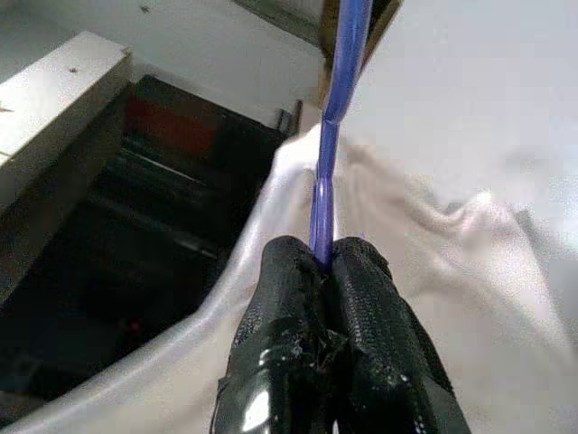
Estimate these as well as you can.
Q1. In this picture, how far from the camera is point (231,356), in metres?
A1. 0.062 m.

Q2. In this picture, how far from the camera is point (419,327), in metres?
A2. 0.065 m.

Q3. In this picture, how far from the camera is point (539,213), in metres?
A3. 0.180 m.

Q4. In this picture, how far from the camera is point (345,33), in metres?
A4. 0.079 m.

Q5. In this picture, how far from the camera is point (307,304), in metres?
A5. 0.065 m.

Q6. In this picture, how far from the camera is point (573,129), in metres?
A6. 0.180 m.

